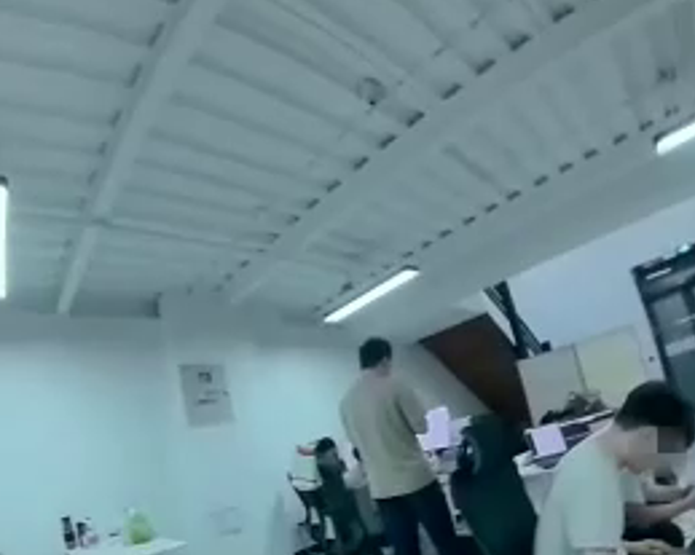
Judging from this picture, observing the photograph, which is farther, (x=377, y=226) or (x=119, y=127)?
(x=377, y=226)

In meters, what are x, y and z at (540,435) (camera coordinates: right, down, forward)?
(1.264, 0.952, 2.341)

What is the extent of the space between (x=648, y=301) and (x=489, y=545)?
7.638 m

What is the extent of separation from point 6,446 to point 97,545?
1.048m

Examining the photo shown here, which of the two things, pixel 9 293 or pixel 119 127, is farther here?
pixel 9 293

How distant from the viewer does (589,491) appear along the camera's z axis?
908mm

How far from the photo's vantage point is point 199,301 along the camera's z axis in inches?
157.94

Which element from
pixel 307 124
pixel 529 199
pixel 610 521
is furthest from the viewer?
pixel 529 199

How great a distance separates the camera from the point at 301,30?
1839 mm

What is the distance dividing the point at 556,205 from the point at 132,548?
439.1 centimetres

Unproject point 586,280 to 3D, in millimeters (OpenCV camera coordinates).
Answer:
(4157, -106, 6730)

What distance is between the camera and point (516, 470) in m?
1.359

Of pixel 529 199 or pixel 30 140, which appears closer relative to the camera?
pixel 30 140

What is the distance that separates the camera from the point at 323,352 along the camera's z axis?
4860 millimetres

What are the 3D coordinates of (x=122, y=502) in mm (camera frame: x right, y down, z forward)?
(-1806, 1731, 2558)

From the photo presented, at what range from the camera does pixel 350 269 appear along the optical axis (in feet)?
14.453

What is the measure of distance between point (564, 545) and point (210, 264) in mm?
3399

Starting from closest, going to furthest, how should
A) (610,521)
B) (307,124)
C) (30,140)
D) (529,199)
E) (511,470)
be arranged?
(610,521), (511,470), (30,140), (307,124), (529,199)

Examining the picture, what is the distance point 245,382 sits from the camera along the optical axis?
3.899 meters

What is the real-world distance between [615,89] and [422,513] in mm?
3037

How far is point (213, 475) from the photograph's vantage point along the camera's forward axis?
3173mm

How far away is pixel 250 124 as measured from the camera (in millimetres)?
2288

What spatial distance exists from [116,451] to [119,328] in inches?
45.39
